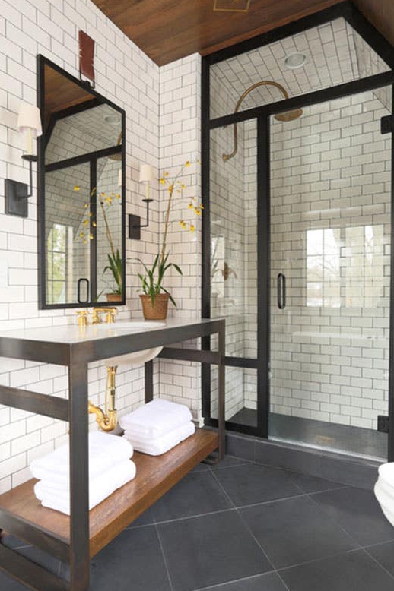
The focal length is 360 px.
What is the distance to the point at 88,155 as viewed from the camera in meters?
2.18

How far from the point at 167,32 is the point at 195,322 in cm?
196

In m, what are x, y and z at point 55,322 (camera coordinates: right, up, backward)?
(-0.77, -0.15, -1.98)

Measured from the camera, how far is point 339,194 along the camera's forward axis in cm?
245

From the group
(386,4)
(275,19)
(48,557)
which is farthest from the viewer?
(275,19)

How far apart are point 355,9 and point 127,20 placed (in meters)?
1.42

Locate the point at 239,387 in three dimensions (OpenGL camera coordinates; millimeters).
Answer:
(309, -670, -2670)

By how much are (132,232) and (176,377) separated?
1141 mm

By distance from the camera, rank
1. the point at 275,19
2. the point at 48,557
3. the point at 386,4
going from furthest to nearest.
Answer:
1. the point at 275,19
2. the point at 386,4
3. the point at 48,557

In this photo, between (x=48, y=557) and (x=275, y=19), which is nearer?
(x=48, y=557)

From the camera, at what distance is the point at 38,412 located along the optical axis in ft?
4.51

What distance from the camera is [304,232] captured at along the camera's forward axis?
253 centimetres

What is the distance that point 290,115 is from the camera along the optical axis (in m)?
2.50

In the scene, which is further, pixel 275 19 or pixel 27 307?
pixel 275 19

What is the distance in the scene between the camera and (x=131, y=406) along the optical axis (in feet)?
8.52

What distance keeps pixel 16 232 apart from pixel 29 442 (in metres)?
1.04

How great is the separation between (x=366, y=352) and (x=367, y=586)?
1.30m

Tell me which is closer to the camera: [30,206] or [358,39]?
[30,206]

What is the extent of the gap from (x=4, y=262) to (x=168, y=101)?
1864mm

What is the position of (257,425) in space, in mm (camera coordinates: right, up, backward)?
(426, -913, -2574)

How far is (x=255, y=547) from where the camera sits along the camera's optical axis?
1.63 metres

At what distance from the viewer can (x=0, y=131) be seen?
1687 millimetres

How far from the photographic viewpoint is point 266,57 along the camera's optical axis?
256 centimetres
